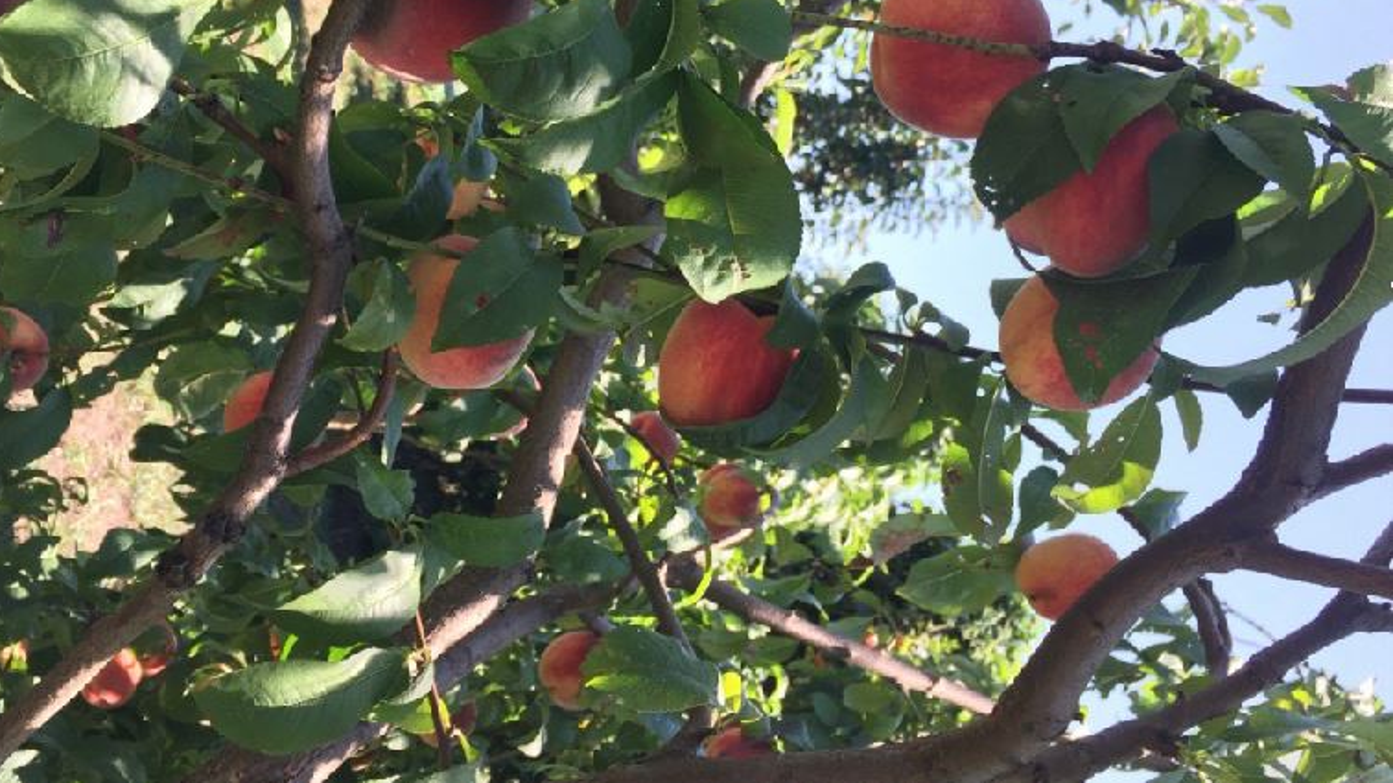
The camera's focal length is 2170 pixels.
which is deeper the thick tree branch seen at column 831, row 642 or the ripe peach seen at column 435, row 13 The thick tree branch
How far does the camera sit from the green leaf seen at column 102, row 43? 28.1 inches
